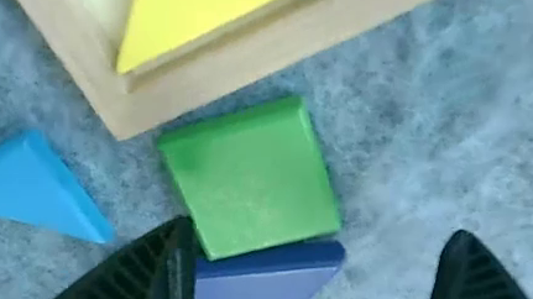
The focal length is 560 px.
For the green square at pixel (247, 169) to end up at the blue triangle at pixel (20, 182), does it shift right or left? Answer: left
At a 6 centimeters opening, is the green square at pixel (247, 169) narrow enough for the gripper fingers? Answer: Yes
